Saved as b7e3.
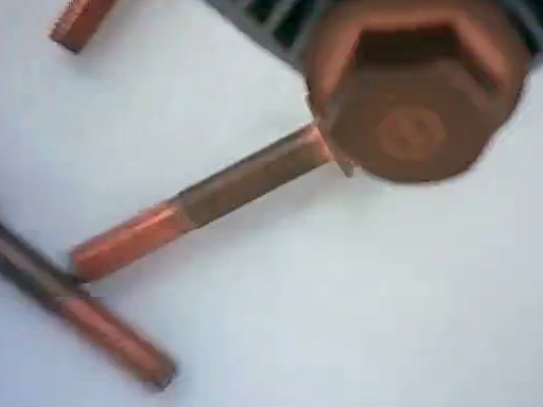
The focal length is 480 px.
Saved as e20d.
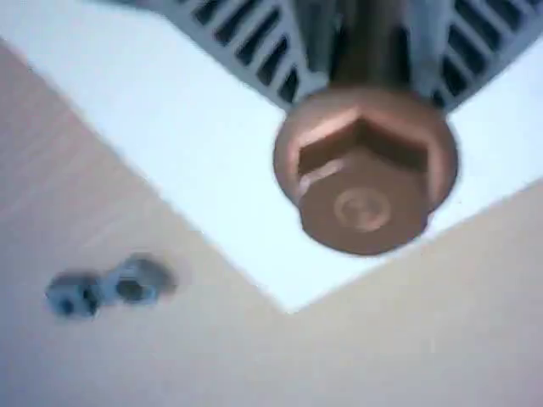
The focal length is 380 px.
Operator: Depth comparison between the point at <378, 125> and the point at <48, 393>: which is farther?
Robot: point at <48, 393>
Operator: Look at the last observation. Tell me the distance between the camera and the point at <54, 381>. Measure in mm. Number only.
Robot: 297
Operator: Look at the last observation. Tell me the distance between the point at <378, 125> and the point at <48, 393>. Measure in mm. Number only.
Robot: 341
